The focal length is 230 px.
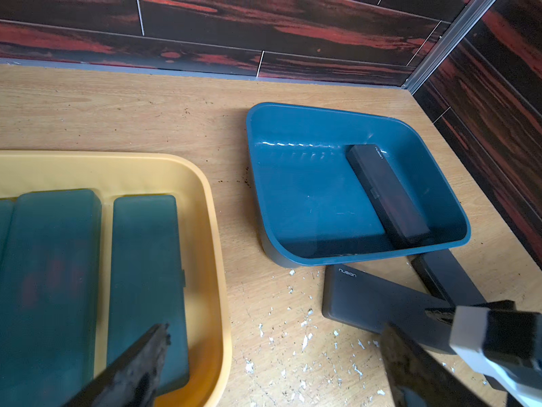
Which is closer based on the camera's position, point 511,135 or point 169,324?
point 169,324

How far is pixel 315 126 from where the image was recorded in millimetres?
427

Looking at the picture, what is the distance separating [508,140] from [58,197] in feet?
2.827

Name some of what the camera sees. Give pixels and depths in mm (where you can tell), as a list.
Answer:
- black case (390,197): 407 mm
- yellow tray (213,225): 244 mm
- blue tray (259,182)

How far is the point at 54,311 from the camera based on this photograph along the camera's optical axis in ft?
0.670

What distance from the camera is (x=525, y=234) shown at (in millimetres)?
542

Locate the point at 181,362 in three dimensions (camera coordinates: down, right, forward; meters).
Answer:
(0.141, -0.085, 0.214)

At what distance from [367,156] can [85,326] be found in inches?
18.54

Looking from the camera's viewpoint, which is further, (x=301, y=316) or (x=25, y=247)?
(x=301, y=316)

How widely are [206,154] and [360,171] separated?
28.2 cm

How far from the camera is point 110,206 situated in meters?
0.281

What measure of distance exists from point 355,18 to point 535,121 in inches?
17.57

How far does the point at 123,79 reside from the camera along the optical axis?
1.322ft

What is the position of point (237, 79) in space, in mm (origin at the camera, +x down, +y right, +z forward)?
(-252, -72, 498)

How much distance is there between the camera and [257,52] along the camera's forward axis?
0.480 m

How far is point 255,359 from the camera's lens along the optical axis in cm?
26.0

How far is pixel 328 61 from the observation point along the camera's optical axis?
561 mm
